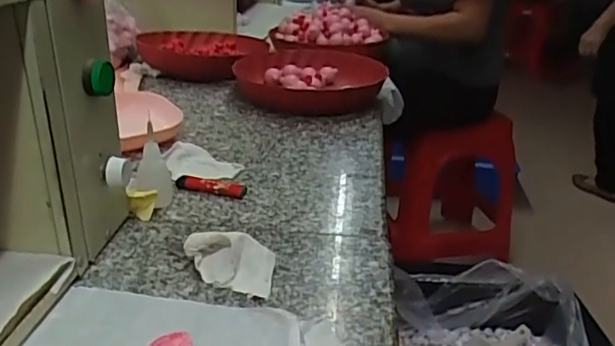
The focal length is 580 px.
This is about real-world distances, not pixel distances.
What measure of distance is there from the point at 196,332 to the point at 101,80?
0.21 m

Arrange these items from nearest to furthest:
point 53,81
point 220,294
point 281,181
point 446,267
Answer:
point 53,81 < point 220,294 < point 281,181 < point 446,267

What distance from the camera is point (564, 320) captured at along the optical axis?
1269mm

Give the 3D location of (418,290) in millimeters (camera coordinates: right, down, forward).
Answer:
(256, 272, 1331)

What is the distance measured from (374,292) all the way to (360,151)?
0.32m

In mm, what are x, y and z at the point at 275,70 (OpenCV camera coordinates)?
(-55, -177, 990)

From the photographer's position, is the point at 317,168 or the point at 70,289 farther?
the point at 317,168

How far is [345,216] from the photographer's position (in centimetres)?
57.8

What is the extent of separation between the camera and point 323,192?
0.63 m

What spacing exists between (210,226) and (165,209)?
0.182 feet

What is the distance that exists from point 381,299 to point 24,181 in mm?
282

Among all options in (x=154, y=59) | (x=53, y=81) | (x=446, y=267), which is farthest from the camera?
(x=446, y=267)

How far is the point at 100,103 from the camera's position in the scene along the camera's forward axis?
46.4cm

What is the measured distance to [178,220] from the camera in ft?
1.83

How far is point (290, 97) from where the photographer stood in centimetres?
82.5

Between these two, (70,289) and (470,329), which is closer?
(70,289)

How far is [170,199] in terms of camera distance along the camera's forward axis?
591 mm

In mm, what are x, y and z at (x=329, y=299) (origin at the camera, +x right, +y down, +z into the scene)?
(17, 98, 446)

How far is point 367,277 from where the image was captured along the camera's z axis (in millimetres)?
476

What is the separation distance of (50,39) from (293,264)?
25.5 centimetres

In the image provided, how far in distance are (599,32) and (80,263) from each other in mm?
1958

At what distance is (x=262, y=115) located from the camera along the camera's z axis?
0.85 meters

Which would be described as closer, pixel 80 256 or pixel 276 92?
pixel 80 256
